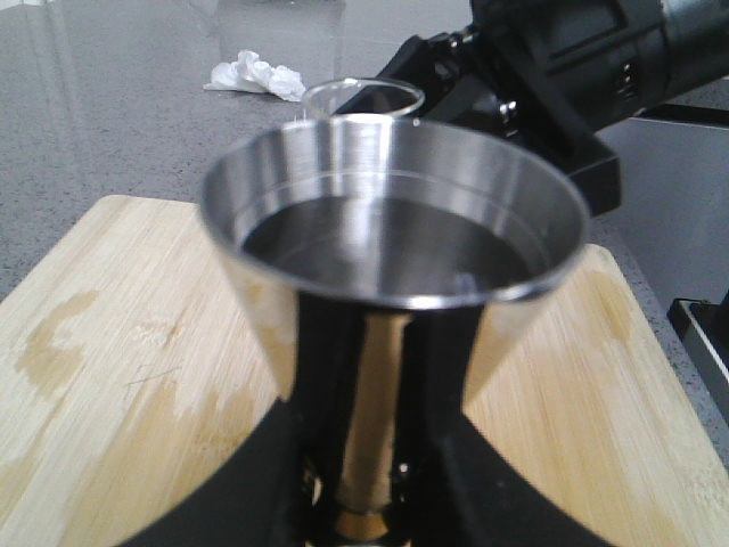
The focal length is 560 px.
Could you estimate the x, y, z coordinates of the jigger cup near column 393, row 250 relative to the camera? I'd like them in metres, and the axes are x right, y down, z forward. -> [0.005, 0.000, 0.092]
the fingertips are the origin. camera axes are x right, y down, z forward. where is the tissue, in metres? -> [-0.097, -0.185, 0.372]
